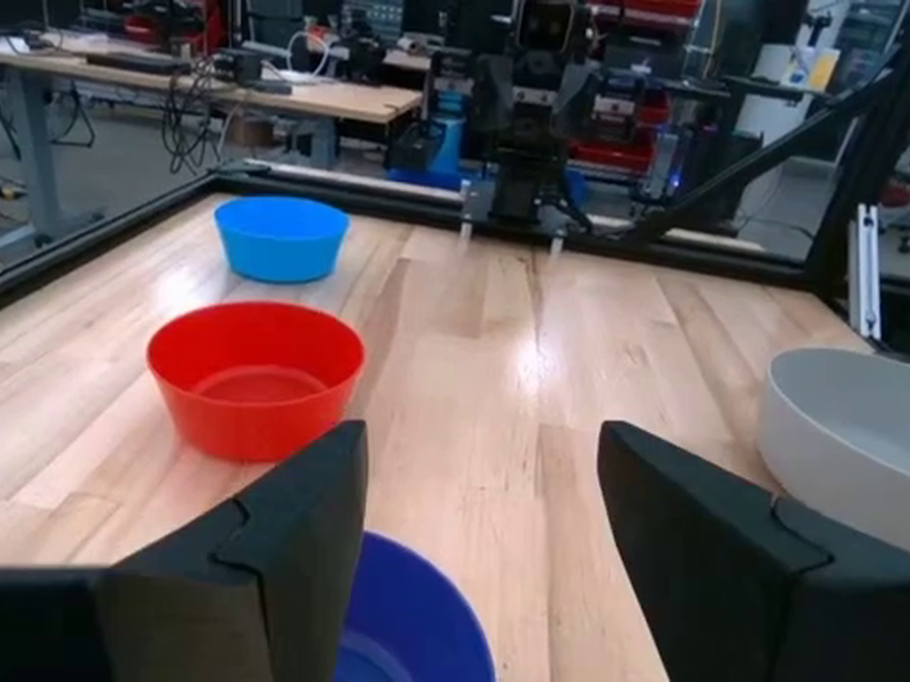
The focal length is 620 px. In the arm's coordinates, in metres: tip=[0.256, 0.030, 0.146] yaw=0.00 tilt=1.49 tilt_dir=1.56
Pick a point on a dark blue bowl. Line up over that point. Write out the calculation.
Dark blue bowl: at (416, 637)
Going straight down, the gripper lands: below the image
Gap right in the image ≈ 0.002 m
Gap up in the image ≈ 0.076 m
Image right, in the arm's axes = (cos(yaw), sin(yaw)) = (cos(0.00), sin(0.00)) = (1.000, 0.000)
Image up, in the arm's axes = (-sin(yaw), cos(yaw)) = (0.000, 1.000)
Move = gap right × image right + gap up × image up = 0.002 × (1.000, 0.000) + 0.076 × (0.000, 1.000) = (0.002, 0.076) m
Target = tip + move = (0.256, 0.030) + (0.002, 0.076) = (0.258, 0.106) m
Distance to move = √(0.002² + 0.076²) = 0.076 m
Lined up to begin with (within 0.02 m)? 0.076 ≥ 0.02, so no
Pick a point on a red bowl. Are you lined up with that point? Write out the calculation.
Red bowl: at (256, 362)
Going straight down, the gripper lands: below the image
Gap right in the image ≈ -0.111 m
Gap up in the image ≈ 0.270 m
Image right, in the arm's axes = (cos(yaw), sin(yaw)) = (cos(0.00), sin(0.00)) = (1.000, 0.000)
Image up, in the arm's axes = (-sin(yaw), cos(yaw)) = (0.000, 1.000)
Move = gap right × image right + gap up × image up = -0.111 × (1.000, 0.000) + 0.270 × (0.000, 1.000) = (-0.111, 0.270) m
Target = tip + move = (0.256, 0.030) + (-0.111, 0.270) = (0.145, 0.300) m
Distance to move = √((-0.111)² + 0.270²) = 0.292 m
Lined up (within 0.02 m)? 0.292 ≥ 0.02, so no
